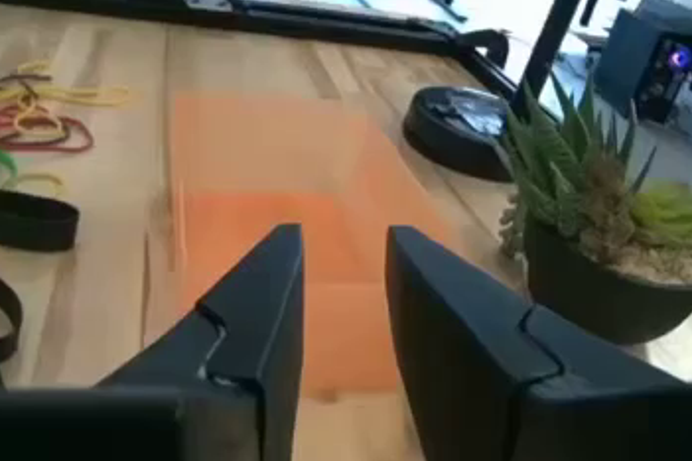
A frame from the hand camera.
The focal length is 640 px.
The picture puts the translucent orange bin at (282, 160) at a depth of 42 centimetres.
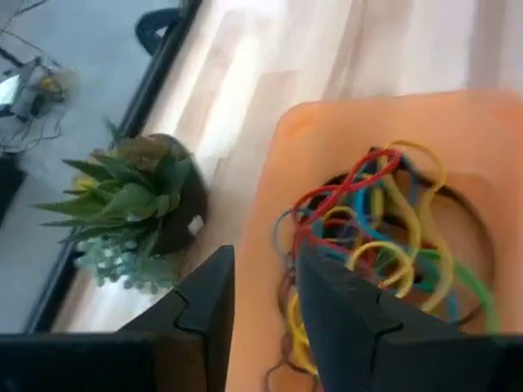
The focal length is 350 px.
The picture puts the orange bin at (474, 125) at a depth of 18 centimetres.
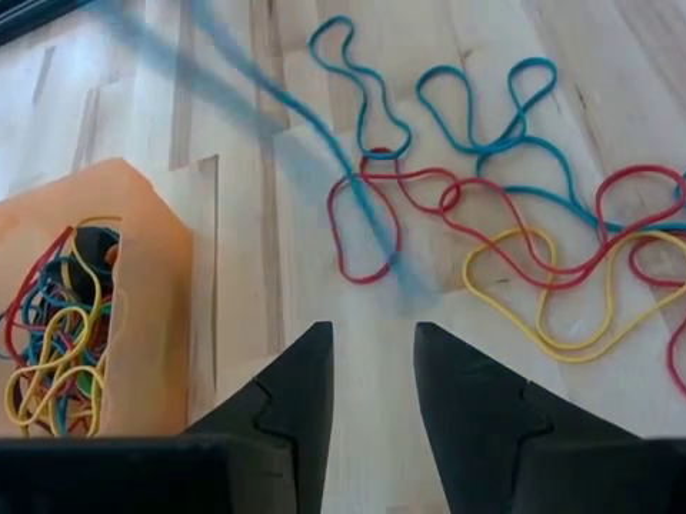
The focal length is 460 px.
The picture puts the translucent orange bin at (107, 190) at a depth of 28 centimetres.
